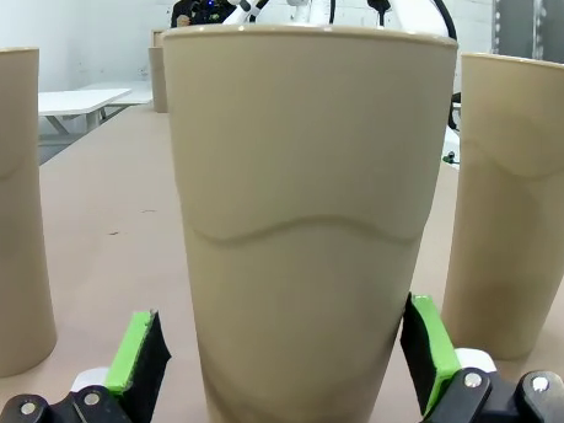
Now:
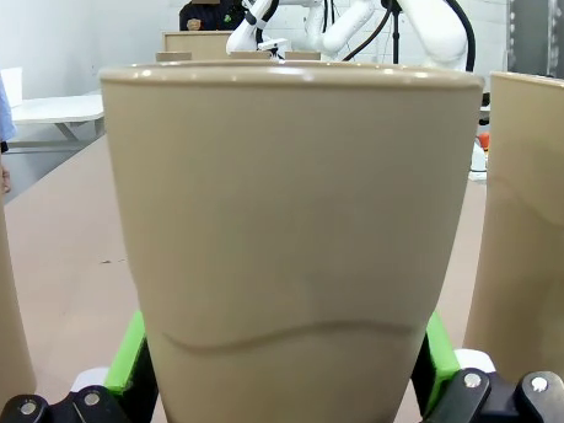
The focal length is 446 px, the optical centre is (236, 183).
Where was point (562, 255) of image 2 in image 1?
[530, 207]
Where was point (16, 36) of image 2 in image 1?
[6, 32]
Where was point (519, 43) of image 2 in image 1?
[504, 42]
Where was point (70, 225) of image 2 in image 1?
[75, 205]
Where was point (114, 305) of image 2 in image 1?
[124, 272]
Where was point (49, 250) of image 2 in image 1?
[57, 227]
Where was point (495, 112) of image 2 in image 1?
[469, 87]
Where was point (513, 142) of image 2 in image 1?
[484, 110]
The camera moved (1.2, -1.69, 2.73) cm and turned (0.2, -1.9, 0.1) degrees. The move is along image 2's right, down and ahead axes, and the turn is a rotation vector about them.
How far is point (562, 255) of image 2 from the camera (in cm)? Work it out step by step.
Same point in image 1: (530, 207)
Lens distortion: too large to triangulate
Depth ≈ 14.2 cm
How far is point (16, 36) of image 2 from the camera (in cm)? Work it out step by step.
Same point in image 1: (6, 32)
Lens distortion: too large to triangulate
Depth ≈ 208.7 cm
